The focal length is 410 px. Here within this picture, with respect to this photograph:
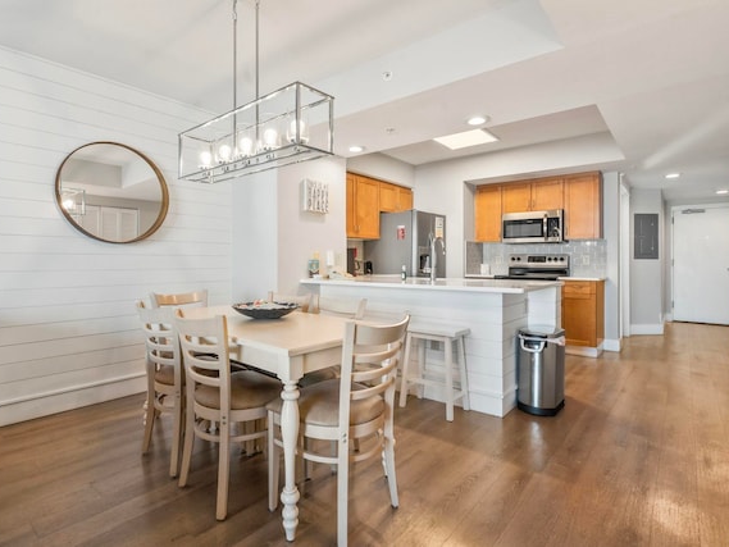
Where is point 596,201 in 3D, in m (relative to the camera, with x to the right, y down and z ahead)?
(2.87, -0.89, 5.20)

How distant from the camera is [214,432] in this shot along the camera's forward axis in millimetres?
2558

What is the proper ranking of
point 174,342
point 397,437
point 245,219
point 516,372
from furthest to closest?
1. point 245,219
2. point 516,372
3. point 397,437
4. point 174,342

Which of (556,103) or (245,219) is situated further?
(245,219)

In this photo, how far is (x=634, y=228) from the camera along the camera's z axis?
6.78 meters

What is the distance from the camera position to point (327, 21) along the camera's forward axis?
2470 mm

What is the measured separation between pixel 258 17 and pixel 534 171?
393 cm

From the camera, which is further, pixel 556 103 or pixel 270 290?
pixel 270 290

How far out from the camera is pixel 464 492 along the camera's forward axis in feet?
6.62

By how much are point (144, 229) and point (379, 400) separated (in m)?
2.65

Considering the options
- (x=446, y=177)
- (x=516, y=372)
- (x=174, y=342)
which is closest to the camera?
(x=174, y=342)

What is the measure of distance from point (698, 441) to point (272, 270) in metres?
3.37

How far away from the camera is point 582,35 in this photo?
213cm

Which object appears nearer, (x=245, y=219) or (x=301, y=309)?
(x=301, y=309)

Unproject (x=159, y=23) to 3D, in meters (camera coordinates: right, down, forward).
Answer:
(-1.27, -1.54, 2.49)

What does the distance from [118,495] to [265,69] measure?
2.87 meters

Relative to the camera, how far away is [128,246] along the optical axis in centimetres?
338

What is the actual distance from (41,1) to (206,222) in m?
1.98

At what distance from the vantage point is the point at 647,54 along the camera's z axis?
7.56 ft

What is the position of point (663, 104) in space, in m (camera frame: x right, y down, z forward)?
(2.15, -1.22, 3.04)

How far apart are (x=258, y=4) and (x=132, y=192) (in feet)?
6.29

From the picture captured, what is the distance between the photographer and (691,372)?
4.29 meters

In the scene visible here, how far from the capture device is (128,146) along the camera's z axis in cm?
335
